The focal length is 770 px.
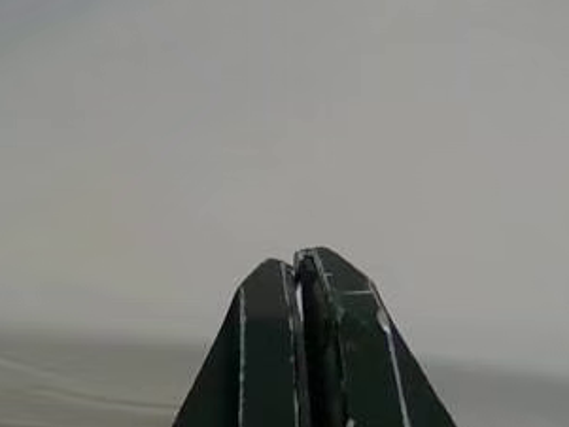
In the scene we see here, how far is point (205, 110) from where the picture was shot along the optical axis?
0.405 m

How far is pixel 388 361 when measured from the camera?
3.15 inches

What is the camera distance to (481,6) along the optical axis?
0.426 meters

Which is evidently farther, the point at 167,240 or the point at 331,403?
the point at 167,240

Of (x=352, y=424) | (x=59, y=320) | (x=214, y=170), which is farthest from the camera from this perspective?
(x=214, y=170)

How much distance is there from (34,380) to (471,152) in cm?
22.6

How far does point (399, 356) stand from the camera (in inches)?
3.20

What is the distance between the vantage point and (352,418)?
7.3 cm

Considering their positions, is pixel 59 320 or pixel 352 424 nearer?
pixel 352 424

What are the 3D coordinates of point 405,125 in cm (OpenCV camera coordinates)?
(5.9, -4.3, 37.8)

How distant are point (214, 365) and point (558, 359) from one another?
9.40 inches

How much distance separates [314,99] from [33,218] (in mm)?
154

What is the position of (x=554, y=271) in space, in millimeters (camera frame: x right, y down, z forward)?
(108, 23, 316)

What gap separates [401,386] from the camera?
7.8 centimetres

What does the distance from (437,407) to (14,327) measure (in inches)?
11.64

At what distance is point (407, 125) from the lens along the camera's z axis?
1.239 ft

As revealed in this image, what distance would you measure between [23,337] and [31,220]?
0.204 ft

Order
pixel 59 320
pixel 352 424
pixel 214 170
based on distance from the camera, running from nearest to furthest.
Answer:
pixel 352 424, pixel 59 320, pixel 214 170

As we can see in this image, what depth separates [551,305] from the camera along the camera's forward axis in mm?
307

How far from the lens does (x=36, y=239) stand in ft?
1.189

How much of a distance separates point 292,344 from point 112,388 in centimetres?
27.1

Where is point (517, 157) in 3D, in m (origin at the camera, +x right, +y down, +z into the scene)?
(0.106, -0.025, 0.356)
